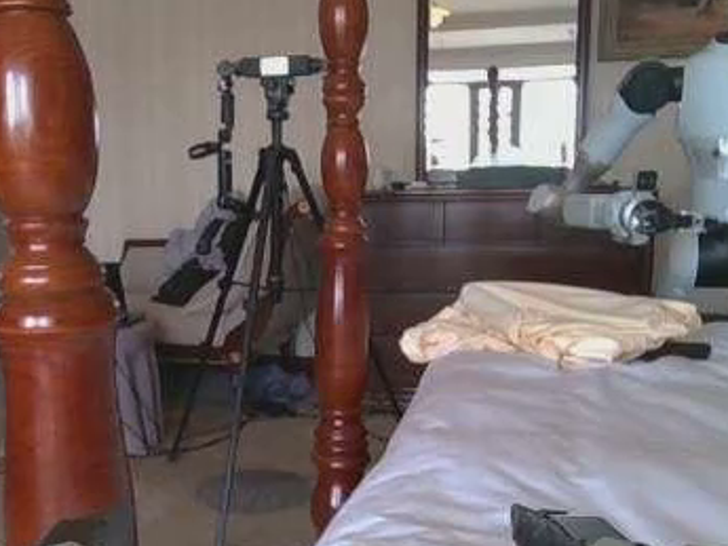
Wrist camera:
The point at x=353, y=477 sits 145cm from the camera.
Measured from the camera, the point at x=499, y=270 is 331cm away.
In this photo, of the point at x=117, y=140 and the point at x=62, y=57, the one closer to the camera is the point at x=62, y=57.
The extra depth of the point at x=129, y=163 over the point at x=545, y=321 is 256cm.
